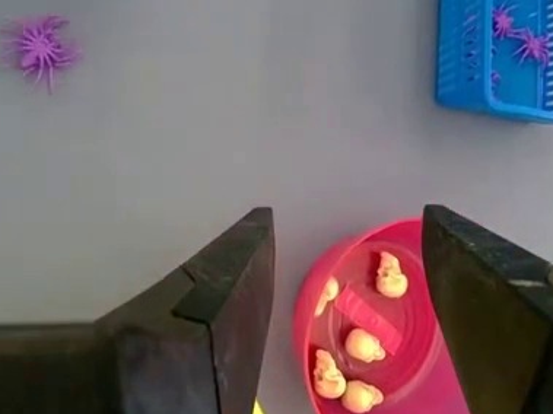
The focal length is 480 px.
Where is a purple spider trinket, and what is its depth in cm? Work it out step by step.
Position in the image: (38, 54)
Endpoints: (11, 22), (68, 66)
Size in pixels = sqrt((68 - 11)^2 + (66 - 22)^2) = 72 px
Physical size: about 3.1 cm
Distance = focal length * physical size / size in pixels = 480 * 3.1 / 72 = 20.7 cm
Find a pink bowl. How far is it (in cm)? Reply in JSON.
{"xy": [415, 381], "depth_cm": 27.0}
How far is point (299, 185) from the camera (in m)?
0.259
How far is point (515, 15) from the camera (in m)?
0.328
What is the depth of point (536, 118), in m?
0.276
